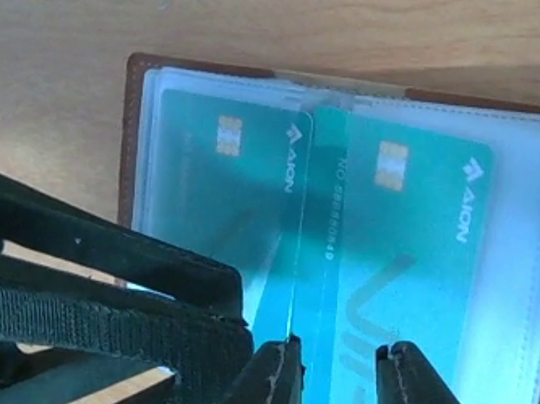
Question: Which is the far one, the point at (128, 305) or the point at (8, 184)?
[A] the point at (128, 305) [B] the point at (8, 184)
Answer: B

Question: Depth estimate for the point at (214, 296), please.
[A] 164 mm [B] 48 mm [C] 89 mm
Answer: A

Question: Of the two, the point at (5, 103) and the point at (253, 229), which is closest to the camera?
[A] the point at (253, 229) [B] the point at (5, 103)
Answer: A

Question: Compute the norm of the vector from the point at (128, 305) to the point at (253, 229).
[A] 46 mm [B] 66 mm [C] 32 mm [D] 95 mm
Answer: B

